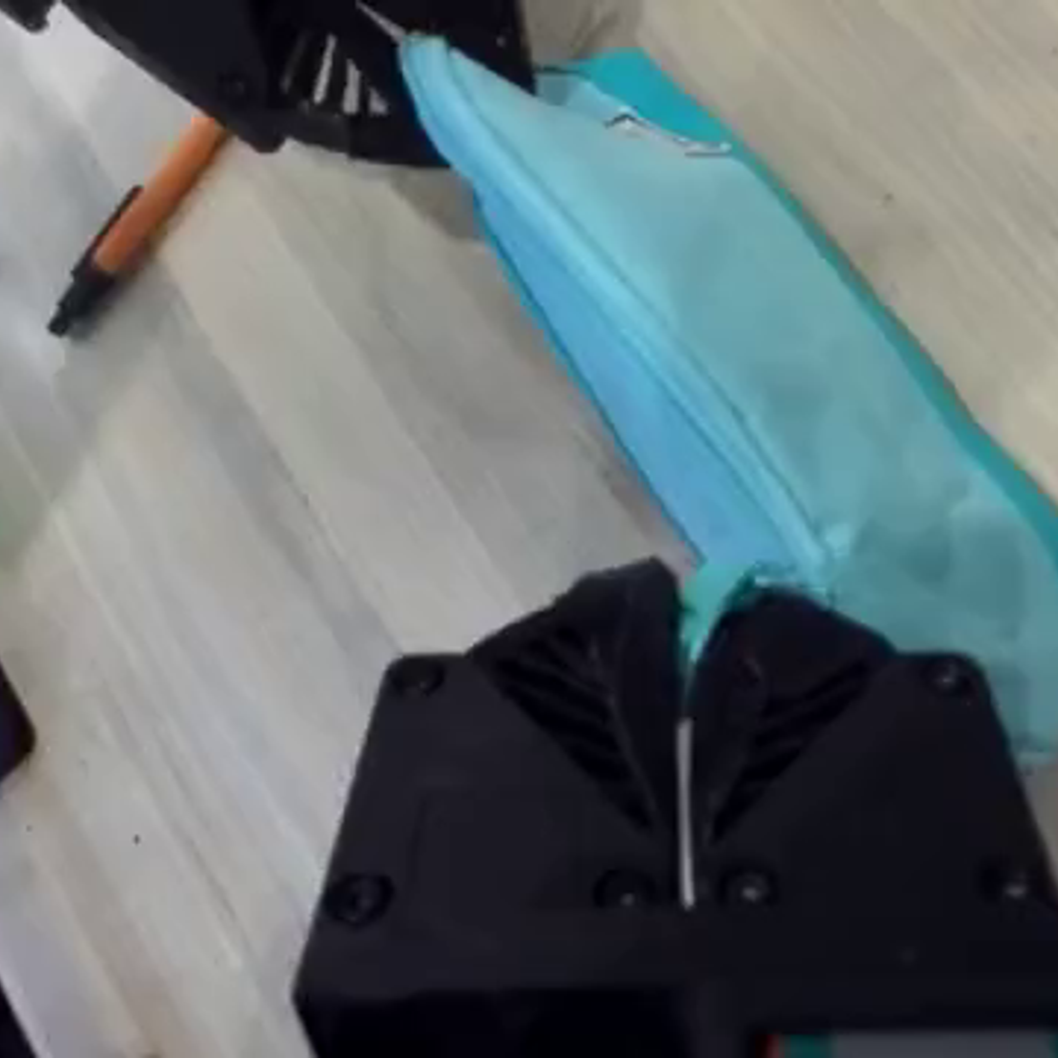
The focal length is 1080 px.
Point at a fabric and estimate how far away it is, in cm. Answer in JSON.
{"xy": [827, 474], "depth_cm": 23.7}
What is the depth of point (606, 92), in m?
0.29
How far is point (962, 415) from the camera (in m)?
0.29
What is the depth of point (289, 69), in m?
0.24
